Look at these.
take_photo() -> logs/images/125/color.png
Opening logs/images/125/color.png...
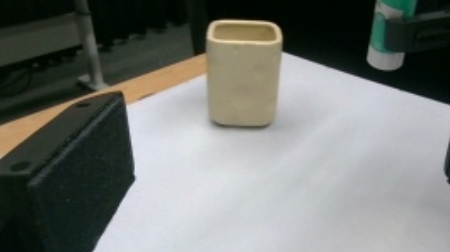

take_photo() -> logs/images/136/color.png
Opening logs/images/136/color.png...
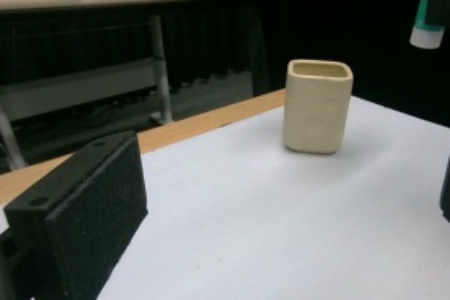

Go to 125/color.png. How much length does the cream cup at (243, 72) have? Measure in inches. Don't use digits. five inches
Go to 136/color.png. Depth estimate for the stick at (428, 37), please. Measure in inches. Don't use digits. eleven inches
